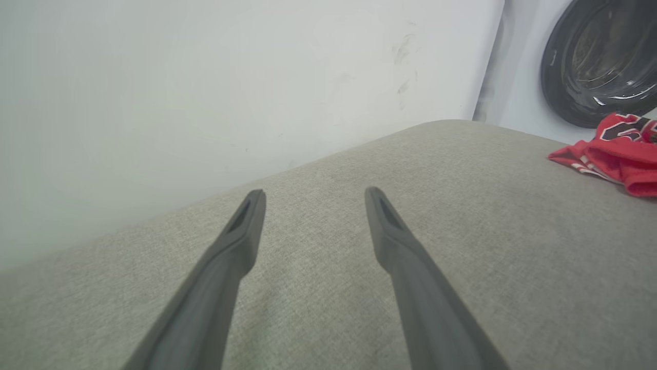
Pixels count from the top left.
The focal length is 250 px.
Question: Pixel column 84, row 179 or pixel column 72, row 273: which one is farther away from the camera? Return JSON.
Answer: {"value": "pixel column 84, row 179"}

Question: Pixel column 154, row 44 or pixel column 275, row 128: which one is farther away from the camera? Return JSON.
Answer: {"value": "pixel column 275, row 128"}

Question: Pixel column 579, row 251 or pixel column 141, row 64: which one is farther away from the camera? Return JSON.
Answer: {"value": "pixel column 141, row 64"}

Question: Compute the depth of pixel column 85, row 121 in camera coordinates. In m, please. Return JSON.
Answer: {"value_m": 0.295}

